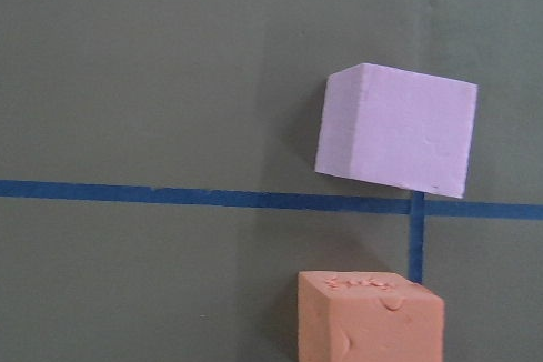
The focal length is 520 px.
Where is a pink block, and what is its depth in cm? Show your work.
Location: (396, 127)
Endpoints: (322, 114), (469, 140)
Size in the image = √((469 − 322)² + (140 − 114)²) = 149 px
Physical size ≈ 8.2 cm
Depth = focal length × physical size / size in the image = 520 × 8.2 / 149 = 28.6 cm
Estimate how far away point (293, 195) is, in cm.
31.7
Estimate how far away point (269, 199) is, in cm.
31.6
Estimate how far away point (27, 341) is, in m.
0.30
